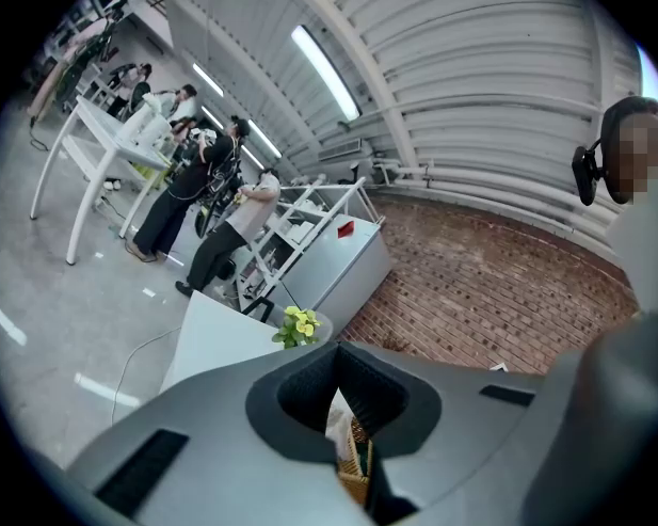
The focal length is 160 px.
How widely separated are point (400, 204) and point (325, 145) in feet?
6.800

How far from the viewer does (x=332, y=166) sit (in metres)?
2.777

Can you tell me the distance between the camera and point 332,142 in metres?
2.669

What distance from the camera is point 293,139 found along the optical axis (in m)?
3.238

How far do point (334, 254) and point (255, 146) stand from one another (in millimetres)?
4784

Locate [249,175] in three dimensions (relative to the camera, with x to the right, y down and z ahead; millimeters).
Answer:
(-2358, -2558, 4164)

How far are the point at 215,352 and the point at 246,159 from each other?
5.343 meters

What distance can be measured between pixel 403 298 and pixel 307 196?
6.171 feet

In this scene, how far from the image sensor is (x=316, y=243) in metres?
1.466

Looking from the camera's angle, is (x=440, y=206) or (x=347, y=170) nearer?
(x=440, y=206)

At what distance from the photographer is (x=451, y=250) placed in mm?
1324

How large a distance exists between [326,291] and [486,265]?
139.5 cm

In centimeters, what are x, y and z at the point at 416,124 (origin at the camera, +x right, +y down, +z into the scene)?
(99.6, -162.1, 138.4)

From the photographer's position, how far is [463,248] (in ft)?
4.123

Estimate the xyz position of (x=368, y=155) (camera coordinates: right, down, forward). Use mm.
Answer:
(570, -1599, 2093)

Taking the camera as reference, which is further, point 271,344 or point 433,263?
point 433,263

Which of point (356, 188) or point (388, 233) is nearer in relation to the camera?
point (356, 188)

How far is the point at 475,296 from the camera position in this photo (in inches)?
39.87

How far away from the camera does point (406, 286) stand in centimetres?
141.7

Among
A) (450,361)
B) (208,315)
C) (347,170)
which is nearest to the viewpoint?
(208,315)

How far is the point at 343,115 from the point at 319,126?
73.0 cm

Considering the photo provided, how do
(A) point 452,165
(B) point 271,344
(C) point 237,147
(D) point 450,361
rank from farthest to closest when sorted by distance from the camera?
(A) point 452,165 > (C) point 237,147 > (D) point 450,361 > (B) point 271,344

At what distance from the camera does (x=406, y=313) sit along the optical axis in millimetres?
1288
